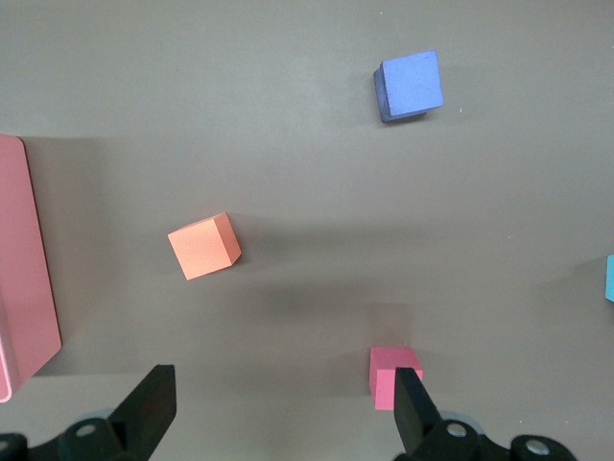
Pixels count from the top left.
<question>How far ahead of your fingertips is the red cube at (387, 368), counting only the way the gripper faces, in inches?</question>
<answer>11.7</answer>
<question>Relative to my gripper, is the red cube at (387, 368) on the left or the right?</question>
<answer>right</answer>
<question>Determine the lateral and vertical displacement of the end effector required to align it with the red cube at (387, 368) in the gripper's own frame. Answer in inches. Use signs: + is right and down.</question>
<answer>4.2, 5.3</answer>
